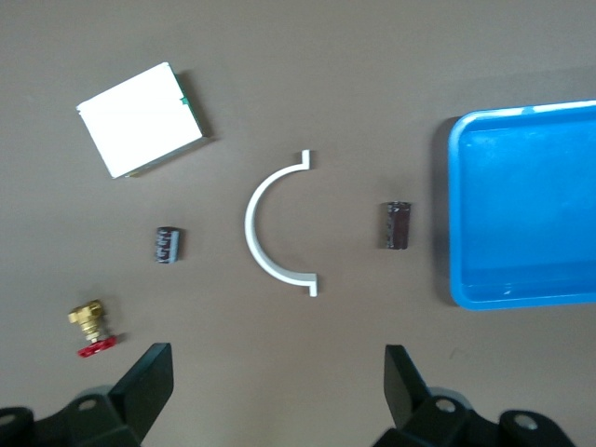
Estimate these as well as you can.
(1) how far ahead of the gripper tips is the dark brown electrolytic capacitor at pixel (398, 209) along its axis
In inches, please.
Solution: 12.5 in.
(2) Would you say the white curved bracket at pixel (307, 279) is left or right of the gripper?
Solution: Right.
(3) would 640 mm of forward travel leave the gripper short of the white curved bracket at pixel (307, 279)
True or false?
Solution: False.
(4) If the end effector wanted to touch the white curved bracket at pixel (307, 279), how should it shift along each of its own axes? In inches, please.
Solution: Right 0.8 in / down 1.6 in / forward 13.2 in.
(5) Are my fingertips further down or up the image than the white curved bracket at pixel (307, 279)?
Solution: Down.
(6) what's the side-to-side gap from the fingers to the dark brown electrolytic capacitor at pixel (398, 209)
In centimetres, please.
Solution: Right 13.8 cm.
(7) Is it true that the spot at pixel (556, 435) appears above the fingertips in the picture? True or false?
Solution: False.
